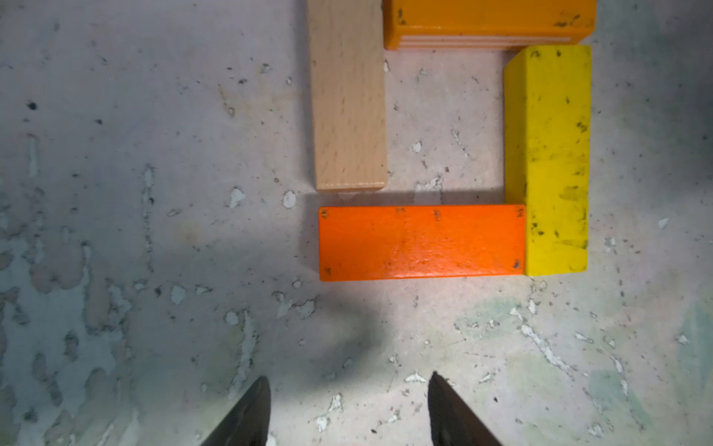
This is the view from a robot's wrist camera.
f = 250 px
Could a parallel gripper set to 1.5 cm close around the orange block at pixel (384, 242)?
nope
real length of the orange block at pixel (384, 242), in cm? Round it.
9 cm
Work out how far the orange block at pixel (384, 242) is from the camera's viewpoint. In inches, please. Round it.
4 in
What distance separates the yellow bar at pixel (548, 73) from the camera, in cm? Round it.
10 cm
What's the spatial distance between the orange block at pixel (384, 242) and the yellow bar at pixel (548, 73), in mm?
95 mm
